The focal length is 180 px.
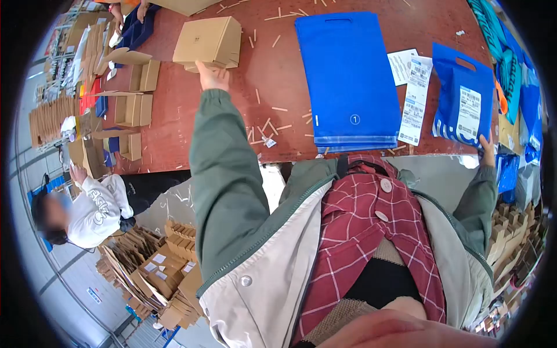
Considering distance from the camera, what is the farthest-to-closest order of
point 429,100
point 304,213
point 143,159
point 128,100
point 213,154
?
point 143,159
point 128,100
point 429,100
point 213,154
point 304,213

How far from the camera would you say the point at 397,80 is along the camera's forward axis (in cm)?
39.7

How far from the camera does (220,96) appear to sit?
0.344m

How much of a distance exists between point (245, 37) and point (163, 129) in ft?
1.753

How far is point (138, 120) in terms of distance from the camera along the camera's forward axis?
61.7cm

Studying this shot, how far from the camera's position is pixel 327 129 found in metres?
0.492

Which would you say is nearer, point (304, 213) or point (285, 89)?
point (304, 213)

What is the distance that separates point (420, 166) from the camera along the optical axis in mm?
1160

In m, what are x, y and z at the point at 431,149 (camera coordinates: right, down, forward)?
(0.485, -0.075, 0.429)

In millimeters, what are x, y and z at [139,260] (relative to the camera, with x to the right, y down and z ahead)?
(-2508, 1545, 2040)

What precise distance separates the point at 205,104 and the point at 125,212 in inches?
38.17

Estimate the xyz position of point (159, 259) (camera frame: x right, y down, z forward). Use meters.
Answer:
(-1.970, 1.394, 2.074)

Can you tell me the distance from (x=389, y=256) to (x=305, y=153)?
41.4 centimetres

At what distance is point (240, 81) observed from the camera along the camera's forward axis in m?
0.518

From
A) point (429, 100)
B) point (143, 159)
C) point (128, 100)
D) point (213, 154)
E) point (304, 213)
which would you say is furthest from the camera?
point (143, 159)

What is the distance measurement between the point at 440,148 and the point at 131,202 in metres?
1.497

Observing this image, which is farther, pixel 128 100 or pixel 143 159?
pixel 143 159

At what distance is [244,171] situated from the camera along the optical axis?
1.042 ft

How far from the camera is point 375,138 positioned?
0.471 m

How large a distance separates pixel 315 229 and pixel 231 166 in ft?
0.604

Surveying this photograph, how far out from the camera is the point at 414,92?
0.392 m

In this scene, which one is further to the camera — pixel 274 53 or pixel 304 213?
pixel 274 53

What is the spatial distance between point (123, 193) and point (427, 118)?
1.429 meters
